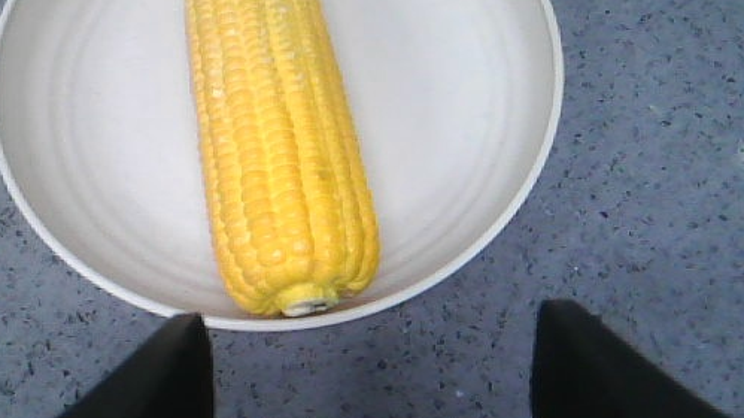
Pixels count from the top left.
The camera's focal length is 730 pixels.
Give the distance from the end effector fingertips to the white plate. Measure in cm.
18.7
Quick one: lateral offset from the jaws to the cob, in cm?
2.0 left
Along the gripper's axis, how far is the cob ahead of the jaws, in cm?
8.0
